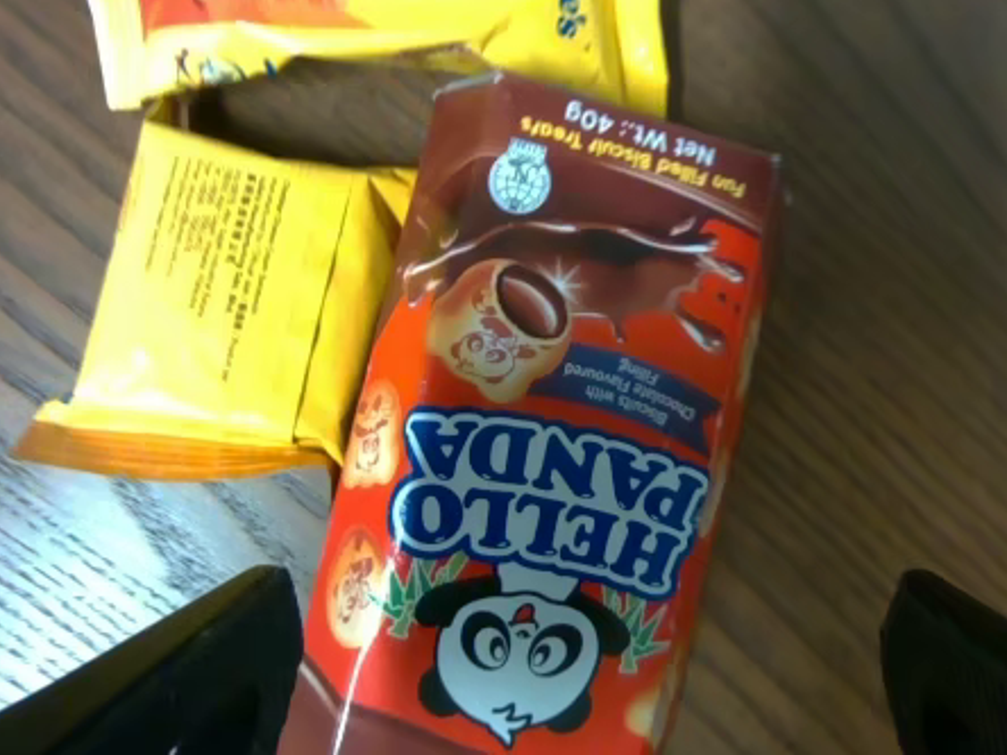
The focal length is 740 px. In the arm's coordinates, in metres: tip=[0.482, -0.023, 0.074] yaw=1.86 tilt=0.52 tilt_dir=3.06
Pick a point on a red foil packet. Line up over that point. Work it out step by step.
Red foil packet: pixel (547, 418)
Spot straight below the gripper: (534, 536)
Offset right in the image ≈ 0.002 m
Offset up in the image ≈ 0.021 m
Image right, in the arm's axes = (cos(yaw), sin(yaw)) = (cos(1.86), sin(1.86)) = (-0.285, 0.958)
Image up, in the arm's axes = (-sin(yaw), cos(yaw)) = (-0.958, -0.285)
Move = offset right × image right + offset up × image up = 0.002 × (-0.285, 0.958) + 0.021 × (-0.958, -0.285) = (-0.021, -0.004) m
Target = tip + move = (0.482, -0.023) + (-0.021, -0.004) = (0.461, -0.027) m
Distance to move = √((-0.021)² + (-0.004)²) = 0.021 m
Lined up before moving (within 0.02 m)? 0.021 ≥ 0.02, so no
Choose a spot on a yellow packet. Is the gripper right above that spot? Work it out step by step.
Yellow packet: pixel (214, 7)
Spot straight below the gripper: (534, 536)
Offset right in the image ≈ -0.061 m
Offset up in the image ≈ 0.100 m
Image right, in the arm's axes = (cos(yaw), sin(yaw)) = (cos(1.86), sin(1.86)) = (-0.285, 0.958)
Image up, in the arm's axes = (-sin(yaw), cos(yaw)) = (-0.958, -0.285)
Move = offset right × image right + offset up × image up = -0.061 × (-0.285, 0.958) + 0.100 × (-0.958, -0.285) = (-0.078, -0.087) m
Target = tip + move = (0.482, -0.023) + (-0.078, -0.087) = (0.404, -0.110) m
Distance to move = √((-0.078)² + (-0.087)²) = 0.117 m
Lined up (within 0.02 m)? 0.117 ≥ 0.02, so no
